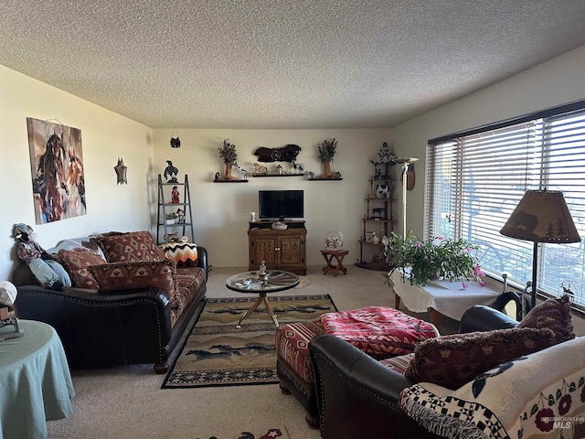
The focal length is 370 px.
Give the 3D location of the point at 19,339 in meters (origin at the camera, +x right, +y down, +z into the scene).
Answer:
(-1.49, 0.66, 2.00)

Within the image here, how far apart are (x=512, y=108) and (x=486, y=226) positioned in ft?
3.76

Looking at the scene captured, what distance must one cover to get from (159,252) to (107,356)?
5.19 ft

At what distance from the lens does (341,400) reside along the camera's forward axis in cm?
171

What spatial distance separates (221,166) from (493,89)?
13.5ft

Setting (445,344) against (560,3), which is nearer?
(445,344)

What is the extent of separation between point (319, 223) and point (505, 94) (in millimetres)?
3627

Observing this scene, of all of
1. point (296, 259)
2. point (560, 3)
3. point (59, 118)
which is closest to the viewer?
point (560, 3)

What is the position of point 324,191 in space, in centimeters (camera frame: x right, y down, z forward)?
(56, -48, 636)

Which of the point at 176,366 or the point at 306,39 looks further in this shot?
the point at 176,366

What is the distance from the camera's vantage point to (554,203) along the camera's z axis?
216cm

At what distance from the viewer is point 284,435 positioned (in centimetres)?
212

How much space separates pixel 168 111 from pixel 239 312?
8.58 ft

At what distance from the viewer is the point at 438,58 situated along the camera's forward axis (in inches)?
106

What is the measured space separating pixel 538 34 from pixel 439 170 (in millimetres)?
2510

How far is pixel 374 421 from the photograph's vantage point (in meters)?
1.47

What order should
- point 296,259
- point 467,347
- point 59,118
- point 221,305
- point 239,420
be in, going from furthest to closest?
point 296,259, point 221,305, point 59,118, point 239,420, point 467,347

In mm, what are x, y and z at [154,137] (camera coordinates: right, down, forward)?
(-2295, -1356, 6070)

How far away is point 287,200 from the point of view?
6.07 m

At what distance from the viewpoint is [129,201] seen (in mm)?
5086

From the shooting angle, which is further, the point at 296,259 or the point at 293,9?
the point at 296,259

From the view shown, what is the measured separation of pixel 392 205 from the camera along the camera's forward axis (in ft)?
20.7

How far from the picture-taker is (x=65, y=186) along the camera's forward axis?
3.50m
